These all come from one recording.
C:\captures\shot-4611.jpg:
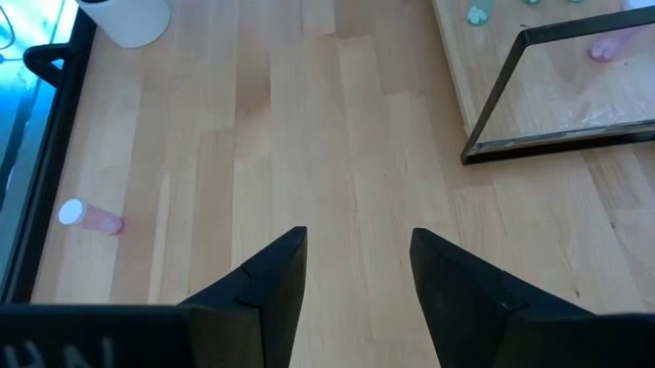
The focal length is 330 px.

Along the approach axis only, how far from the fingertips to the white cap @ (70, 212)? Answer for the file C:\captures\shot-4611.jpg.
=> 209 millimetres
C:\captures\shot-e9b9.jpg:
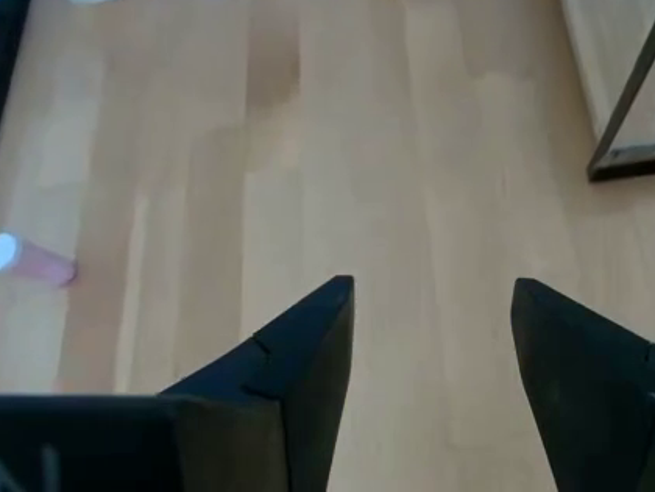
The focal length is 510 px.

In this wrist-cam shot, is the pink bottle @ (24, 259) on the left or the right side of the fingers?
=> Left
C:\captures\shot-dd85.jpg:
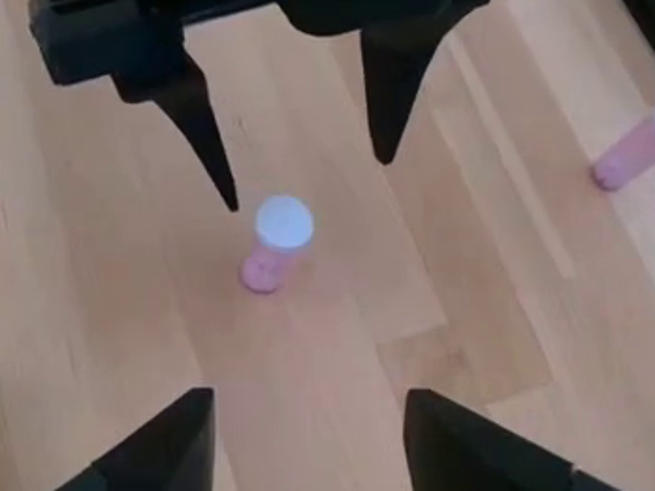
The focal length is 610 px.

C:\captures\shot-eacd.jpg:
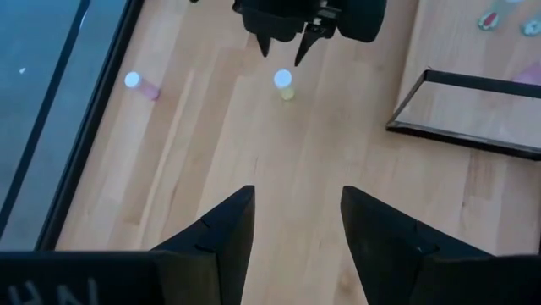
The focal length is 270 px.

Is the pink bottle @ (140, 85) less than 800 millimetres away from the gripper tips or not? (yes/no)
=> Yes
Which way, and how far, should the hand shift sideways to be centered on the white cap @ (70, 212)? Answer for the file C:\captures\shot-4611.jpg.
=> 276 millimetres to the left
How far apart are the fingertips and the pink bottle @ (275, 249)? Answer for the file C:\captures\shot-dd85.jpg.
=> 173 millimetres
